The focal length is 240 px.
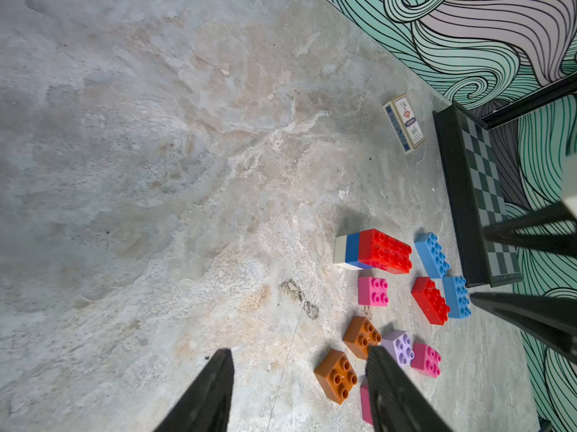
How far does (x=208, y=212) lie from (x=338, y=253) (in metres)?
0.152

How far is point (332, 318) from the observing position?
26.8cm

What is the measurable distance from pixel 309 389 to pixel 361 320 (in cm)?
8.8

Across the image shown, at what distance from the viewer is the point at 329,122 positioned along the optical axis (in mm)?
339

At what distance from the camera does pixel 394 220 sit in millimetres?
362

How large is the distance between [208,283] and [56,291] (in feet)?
0.313

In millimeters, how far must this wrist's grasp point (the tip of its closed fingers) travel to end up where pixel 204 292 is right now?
137

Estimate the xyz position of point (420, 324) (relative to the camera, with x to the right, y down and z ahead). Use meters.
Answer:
(0.199, 0.153, 0.353)

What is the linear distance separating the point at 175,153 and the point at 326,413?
0.277 m

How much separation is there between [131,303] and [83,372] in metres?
0.045

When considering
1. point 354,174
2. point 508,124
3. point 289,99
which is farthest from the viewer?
point 508,124

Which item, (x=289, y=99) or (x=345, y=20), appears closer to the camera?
(x=289, y=99)

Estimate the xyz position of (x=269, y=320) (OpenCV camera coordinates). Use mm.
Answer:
(-17, 94, 232)

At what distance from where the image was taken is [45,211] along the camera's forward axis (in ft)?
0.558

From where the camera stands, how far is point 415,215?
392 mm

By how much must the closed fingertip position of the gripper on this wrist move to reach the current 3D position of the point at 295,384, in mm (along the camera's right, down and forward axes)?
(3, 100, 136)

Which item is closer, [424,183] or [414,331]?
[414,331]

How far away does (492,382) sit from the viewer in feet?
1.435

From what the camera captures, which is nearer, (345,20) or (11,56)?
(11,56)

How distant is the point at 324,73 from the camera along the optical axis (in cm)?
35.8

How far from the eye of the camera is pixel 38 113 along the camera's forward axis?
18.0cm

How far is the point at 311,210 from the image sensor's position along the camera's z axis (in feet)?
0.942

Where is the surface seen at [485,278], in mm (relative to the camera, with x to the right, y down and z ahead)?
(374, 112, 440)

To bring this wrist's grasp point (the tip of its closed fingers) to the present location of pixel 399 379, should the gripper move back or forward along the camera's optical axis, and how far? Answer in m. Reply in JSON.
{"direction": "back", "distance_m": 0.022}

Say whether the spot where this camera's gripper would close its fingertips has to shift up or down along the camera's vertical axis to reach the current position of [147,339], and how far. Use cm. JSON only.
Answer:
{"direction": "down", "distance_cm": 3.3}

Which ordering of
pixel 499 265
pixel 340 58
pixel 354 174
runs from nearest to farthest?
pixel 354 174 < pixel 340 58 < pixel 499 265

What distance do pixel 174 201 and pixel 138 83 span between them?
103mm
